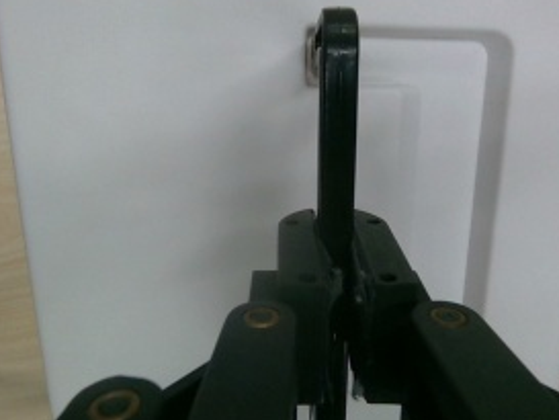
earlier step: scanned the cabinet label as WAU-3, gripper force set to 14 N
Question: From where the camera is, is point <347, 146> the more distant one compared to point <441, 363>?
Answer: yes

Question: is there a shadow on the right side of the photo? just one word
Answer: yes

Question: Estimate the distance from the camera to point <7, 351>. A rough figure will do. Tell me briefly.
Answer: Depth: 13 in.

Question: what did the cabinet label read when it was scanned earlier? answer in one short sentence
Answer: the cabinet label read WAU-3.

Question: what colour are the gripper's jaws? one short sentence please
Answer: the gripper's jaws are black.

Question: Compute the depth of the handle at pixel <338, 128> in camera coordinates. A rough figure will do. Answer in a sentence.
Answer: It's 3 in away.

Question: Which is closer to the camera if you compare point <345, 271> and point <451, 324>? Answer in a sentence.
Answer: Point <451, 324> is nearer the lens.

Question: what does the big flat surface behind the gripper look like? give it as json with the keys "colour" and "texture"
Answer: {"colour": "white", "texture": "smooth"}

